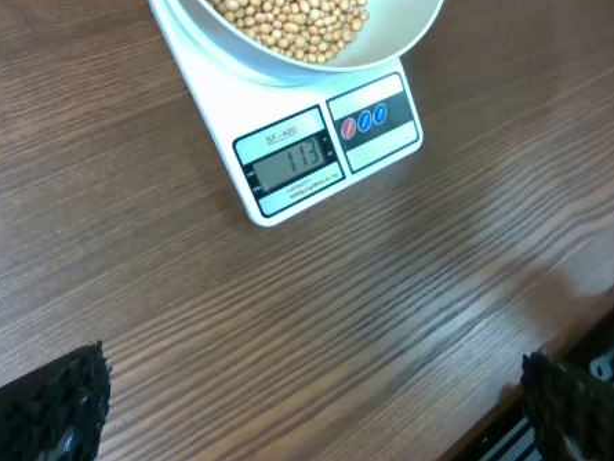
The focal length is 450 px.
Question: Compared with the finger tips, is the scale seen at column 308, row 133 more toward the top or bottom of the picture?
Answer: top

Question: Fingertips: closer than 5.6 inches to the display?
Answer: no

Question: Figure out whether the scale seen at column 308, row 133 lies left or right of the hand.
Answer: left

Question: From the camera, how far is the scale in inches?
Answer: around 11.9 inches

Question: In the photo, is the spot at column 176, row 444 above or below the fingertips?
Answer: below

